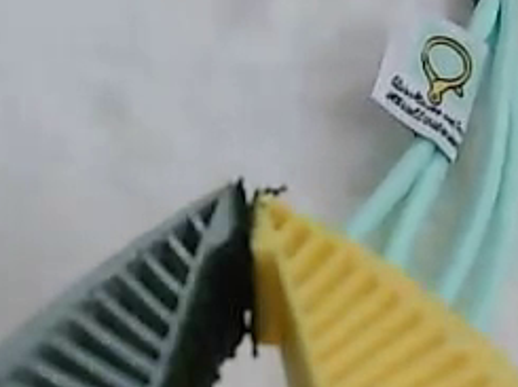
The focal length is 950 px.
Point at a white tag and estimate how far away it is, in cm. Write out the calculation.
Position in the image: (432, 66)
Opposite edges: (411, 130), (448, 22)
Size in pixels = sqrt((448 - 411)^2 + (130 - 22)^2) = 114 px
Physical size ≈ 2.7 cm
Distance from the camera = focal length * physical size / size in pixels = 950 * 2.7 / 114 = 22.5 cm
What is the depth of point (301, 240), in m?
0.121
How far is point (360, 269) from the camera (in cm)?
11.6
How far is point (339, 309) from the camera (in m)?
0.108
